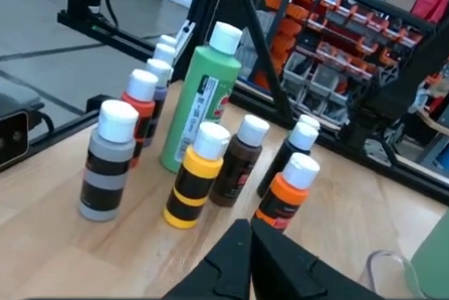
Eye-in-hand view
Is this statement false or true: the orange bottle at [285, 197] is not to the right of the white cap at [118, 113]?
false

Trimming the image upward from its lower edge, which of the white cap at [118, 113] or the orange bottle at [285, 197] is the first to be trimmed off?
the orange bottle

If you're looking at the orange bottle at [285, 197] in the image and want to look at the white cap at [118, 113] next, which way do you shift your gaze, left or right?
left

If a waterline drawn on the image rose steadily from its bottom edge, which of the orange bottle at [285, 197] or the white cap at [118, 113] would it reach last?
the white cap

